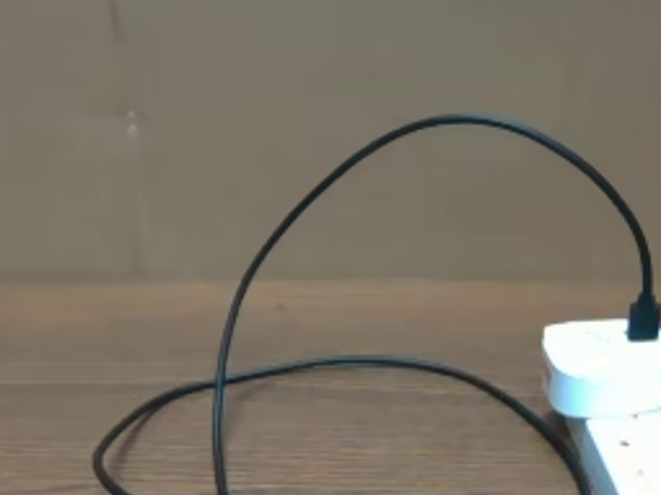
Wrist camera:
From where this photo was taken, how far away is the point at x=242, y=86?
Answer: Roughly 60.5 cm
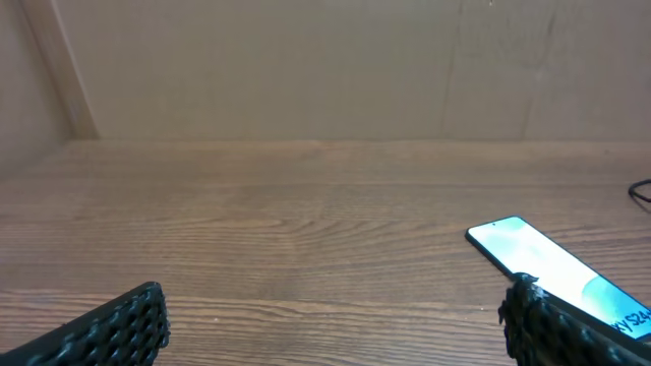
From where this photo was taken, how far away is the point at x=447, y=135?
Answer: Roughly 61.5 cm
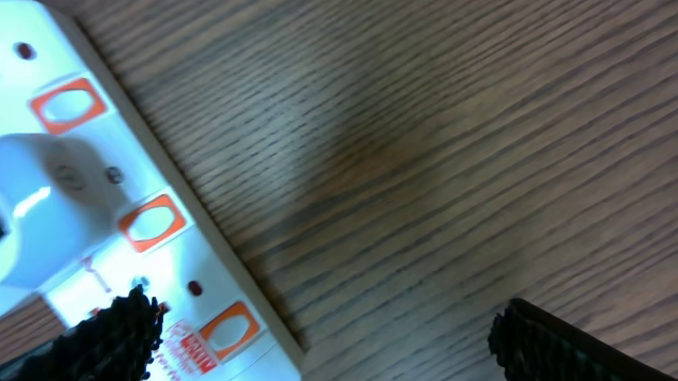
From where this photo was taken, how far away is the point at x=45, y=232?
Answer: Roughly 10.6 cm
